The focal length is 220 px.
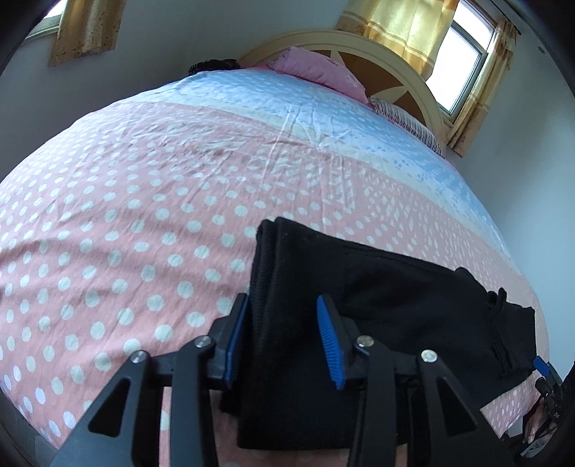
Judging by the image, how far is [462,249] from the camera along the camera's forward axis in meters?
0.292

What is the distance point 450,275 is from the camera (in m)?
0.185

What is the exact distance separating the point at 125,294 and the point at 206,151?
0.165m

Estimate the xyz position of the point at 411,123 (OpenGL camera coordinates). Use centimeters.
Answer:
(92.9, 87.1, -118.5)

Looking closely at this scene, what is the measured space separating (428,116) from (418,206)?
176.3 cm

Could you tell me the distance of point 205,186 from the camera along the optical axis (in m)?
0.170

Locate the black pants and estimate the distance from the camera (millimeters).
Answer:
[377, 287], 139 millimeters

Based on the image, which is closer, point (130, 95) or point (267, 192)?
point (267, 192)

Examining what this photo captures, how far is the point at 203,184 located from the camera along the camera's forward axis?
17.1 cm

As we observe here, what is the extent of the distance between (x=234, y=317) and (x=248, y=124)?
0.292 meters

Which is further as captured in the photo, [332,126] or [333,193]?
[332,126]

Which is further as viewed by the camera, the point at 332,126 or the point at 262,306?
the point at 332,126

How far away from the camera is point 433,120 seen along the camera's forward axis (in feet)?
4.333

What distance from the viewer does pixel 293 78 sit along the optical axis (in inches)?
37.13

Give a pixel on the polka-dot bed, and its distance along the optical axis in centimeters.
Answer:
(126, 201), 13.1 centimeters

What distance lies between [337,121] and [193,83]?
378mm

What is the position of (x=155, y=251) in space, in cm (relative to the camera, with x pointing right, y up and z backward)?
(-7.7, -0.4, -12.0)

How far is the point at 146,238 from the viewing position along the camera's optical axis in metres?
0.122

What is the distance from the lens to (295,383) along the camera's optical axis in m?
0.091
